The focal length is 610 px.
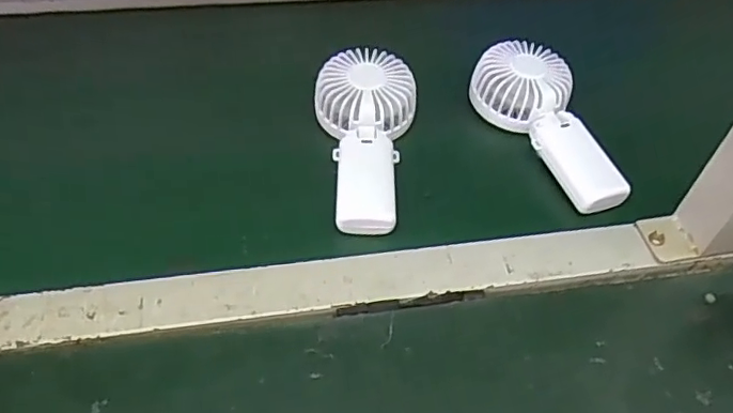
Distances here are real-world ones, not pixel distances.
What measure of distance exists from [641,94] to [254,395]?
456 millimetres

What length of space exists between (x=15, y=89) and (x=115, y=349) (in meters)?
0.527

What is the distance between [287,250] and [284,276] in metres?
0.037

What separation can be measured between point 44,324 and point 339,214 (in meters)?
0.211

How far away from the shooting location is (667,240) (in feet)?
1.498

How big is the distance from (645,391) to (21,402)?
0.386m

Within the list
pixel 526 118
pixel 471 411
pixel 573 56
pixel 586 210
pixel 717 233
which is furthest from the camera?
pixel 573 56

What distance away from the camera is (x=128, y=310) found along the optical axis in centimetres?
40.0

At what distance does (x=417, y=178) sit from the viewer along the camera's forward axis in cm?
49.7

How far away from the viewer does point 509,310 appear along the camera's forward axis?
0.426 meters

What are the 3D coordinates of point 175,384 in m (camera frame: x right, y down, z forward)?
(-0.118, 0.110, 0.374)

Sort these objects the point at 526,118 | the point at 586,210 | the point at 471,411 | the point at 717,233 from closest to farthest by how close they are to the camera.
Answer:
the point at 471,411
the point at 717,233
the point at 586,210
the point at 526,118

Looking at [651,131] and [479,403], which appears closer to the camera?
[479,403]

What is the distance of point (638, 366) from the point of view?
400mm

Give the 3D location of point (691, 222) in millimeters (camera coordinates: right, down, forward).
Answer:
(243, 12, 452)

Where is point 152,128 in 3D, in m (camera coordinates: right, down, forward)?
(-0.285, -0.103, 0.807)

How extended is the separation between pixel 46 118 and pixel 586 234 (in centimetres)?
66.1

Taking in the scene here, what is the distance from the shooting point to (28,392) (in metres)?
0.366

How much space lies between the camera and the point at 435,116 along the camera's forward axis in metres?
0.548

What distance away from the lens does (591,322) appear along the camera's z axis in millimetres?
419

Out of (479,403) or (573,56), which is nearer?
(479,403)

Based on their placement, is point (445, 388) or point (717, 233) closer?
point (445, 388)

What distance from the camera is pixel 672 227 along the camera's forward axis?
0.463 m
